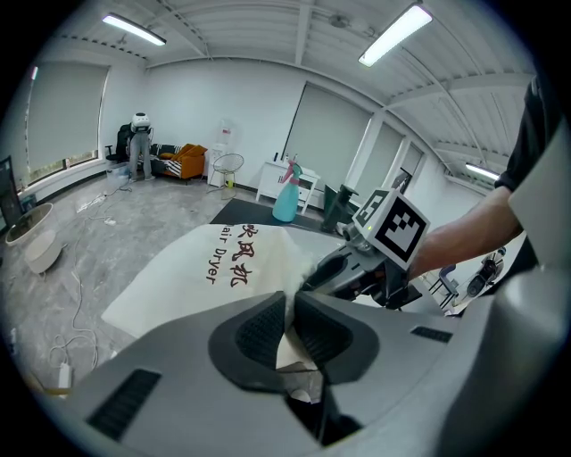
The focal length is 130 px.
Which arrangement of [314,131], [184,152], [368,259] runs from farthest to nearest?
[314,131] → [184,152] → [368,259]

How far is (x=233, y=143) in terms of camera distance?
91.61 inches

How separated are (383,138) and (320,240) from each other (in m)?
3.39

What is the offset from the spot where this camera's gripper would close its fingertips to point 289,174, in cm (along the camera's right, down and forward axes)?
(0.3, -21.3, 27.5)

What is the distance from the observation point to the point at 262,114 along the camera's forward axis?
2098mm

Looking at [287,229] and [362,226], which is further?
[287,229]

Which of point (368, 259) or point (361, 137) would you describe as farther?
point (361, 137)

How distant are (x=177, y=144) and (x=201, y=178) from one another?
1011 mm

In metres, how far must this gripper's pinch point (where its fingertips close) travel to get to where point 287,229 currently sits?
0.34

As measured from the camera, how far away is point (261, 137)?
2315mm

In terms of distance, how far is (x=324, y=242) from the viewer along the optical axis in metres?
0.46

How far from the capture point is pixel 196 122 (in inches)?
80.54

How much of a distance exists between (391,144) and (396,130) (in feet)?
1.20

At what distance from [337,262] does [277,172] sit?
2.24 m

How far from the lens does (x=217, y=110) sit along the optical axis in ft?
6.47

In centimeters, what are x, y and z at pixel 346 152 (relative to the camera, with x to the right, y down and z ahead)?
(130.0, -162.2, 251.3)

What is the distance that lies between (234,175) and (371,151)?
3025 millimetres

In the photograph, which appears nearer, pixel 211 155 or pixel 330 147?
pixel 211 155

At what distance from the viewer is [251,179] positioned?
8.861 ft

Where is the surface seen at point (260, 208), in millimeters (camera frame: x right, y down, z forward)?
(-95, -72, 488)

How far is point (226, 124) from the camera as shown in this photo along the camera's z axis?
6.652ft

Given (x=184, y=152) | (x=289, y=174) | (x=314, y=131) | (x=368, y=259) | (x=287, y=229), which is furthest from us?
(x=314, y=131)

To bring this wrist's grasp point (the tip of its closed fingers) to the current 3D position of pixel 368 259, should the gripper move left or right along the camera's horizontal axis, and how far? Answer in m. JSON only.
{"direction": "right", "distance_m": 0.090}

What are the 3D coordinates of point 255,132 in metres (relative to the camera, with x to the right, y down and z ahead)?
(-0.583, -1.852, 2.258)

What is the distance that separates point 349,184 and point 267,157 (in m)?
1.85

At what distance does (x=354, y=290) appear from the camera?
0.483 feet
